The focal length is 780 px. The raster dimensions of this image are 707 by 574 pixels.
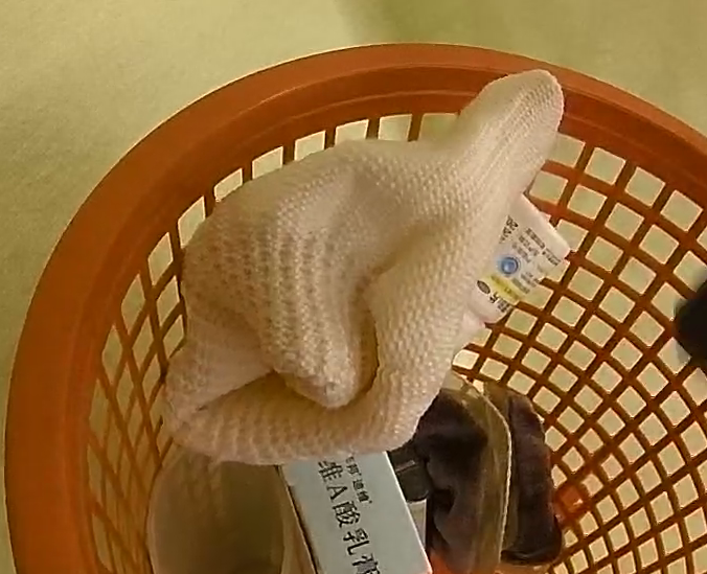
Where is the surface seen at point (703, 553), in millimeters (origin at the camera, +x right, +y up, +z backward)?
(97, -65, -186)

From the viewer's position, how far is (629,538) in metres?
0.20

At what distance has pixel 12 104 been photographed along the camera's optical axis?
0.19 metres

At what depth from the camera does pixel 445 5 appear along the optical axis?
1.492 ft

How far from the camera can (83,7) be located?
0.23 m

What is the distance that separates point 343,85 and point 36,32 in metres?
0.11

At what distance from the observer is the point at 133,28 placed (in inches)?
9.79

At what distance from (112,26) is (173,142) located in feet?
0.44

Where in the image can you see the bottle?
(517, 263)

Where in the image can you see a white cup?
(226,537)

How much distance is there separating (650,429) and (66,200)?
17.1 cm

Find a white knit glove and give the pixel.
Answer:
(331, 297)

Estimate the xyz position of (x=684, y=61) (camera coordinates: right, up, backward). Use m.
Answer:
(0.207, 0.143, -0.438)

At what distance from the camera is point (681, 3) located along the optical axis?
16.42 inches

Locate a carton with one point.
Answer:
(358, 537)

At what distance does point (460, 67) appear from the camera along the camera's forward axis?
0.538ft

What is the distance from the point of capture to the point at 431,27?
464 mm
